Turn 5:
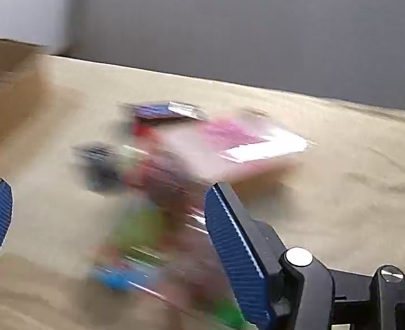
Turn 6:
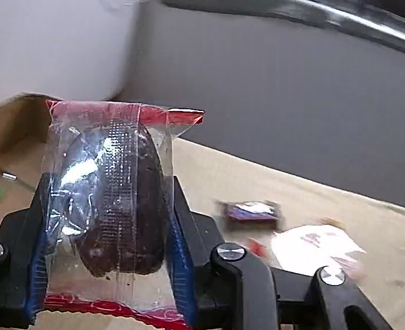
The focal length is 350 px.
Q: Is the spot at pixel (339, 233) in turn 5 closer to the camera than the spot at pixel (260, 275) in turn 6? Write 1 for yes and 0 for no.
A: 0
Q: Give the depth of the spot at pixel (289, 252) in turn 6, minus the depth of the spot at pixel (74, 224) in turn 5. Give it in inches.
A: 3 inches
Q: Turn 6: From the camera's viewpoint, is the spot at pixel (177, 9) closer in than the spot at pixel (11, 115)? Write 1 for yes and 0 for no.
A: 0
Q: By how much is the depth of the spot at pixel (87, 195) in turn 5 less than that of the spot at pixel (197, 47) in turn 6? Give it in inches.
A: 22 inches
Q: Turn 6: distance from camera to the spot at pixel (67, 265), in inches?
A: 3 inches
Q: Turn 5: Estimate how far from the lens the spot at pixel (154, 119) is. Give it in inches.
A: 13 inches
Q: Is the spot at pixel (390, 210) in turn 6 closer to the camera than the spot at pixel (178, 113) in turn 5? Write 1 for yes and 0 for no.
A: 0
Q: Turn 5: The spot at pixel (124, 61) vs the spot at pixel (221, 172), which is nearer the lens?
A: the spot at pixel (221, 172)
